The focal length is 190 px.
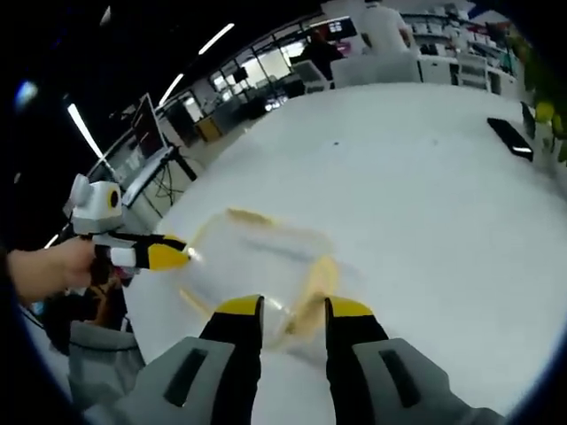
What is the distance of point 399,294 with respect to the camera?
0.494 feet

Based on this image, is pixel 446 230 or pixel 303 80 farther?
pixel 303 80

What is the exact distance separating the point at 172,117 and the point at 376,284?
578.3 cm

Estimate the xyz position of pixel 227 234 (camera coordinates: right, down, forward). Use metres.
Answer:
(-0.114, 0.034, 0.321)

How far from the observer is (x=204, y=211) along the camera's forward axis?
41.8cm

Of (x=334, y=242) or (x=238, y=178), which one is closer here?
(x=334, y=242)

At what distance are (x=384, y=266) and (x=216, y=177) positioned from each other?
0.509 meters

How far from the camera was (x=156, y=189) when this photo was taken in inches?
32.02

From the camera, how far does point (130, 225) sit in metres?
1.567

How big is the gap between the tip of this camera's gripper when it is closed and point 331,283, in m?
0.072

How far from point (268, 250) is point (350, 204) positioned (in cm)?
13.0

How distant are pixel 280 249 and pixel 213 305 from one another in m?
0.128

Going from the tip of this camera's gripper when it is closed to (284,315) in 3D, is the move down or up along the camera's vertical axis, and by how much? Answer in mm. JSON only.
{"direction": "down", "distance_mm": 55}

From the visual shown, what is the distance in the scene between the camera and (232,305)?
0.297 feet

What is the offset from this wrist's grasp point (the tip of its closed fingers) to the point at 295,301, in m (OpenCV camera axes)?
(-0.007, 0.040, 0.064)

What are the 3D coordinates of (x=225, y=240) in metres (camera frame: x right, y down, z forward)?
(-0.114, 0.044, 0.311)

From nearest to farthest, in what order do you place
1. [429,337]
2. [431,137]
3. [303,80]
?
[429,337]
[431,137]
[303,80]

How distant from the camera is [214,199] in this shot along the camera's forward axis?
0.432 m

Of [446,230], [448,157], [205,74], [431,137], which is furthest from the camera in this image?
[205,74]

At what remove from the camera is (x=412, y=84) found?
53.6cm

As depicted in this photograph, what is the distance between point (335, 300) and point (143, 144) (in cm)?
92.1

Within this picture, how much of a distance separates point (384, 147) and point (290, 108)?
625mm

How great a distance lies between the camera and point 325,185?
30.0 centimetres

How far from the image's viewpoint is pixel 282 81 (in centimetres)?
378.7

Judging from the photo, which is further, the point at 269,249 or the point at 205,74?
the point at 205,74

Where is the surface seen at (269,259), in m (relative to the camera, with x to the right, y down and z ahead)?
(-0.029, 0.060, 0.245)

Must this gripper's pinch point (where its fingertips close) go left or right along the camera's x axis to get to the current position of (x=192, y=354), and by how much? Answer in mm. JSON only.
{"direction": "left", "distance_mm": 46}
